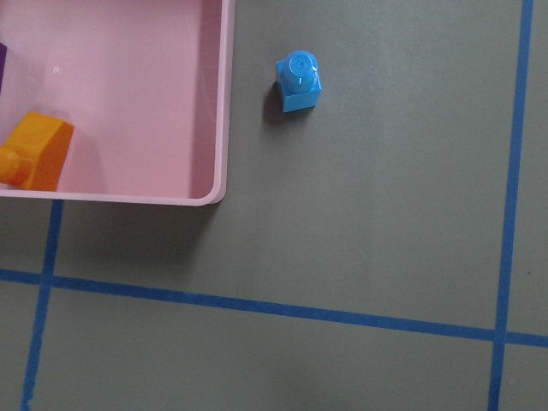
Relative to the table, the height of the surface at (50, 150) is 1.0 in.
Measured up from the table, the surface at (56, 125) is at 0.9 in.
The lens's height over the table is 13.6 in.
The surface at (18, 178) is 1.9 in above the table.
